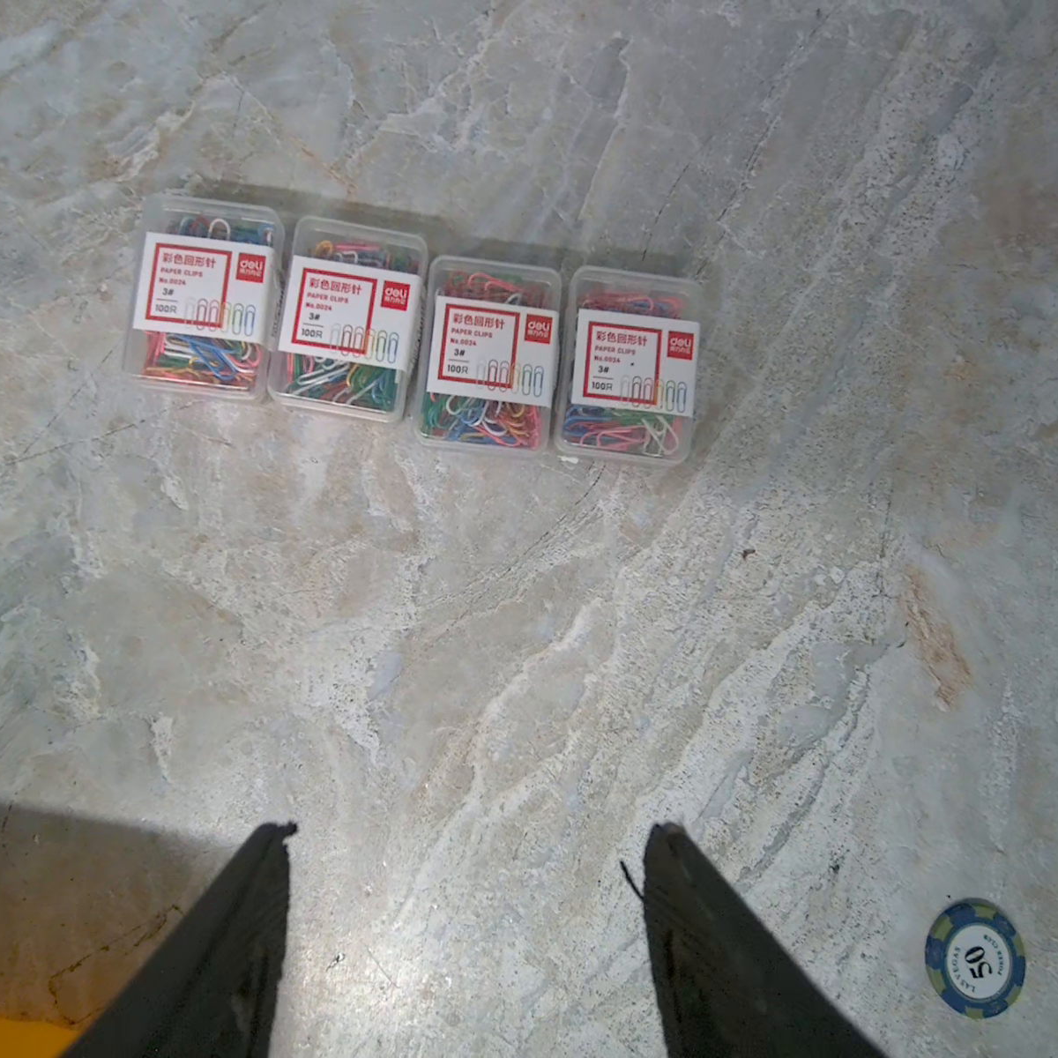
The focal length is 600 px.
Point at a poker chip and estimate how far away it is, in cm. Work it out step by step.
Location: (974, 945)
Opposite edges: (938, 994), (1012, 925)
Span in pixels = √((1012 − 938)² + (994 − 925)²) = 101 px
Physical span ≈ 4.1 cm
Distance = focal length × physical span ÷ span in pixels = 600 × 4.1 ÷ 101 = 24.4 cm
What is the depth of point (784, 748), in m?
0.24
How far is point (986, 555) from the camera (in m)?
0.26
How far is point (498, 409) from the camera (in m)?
0.23
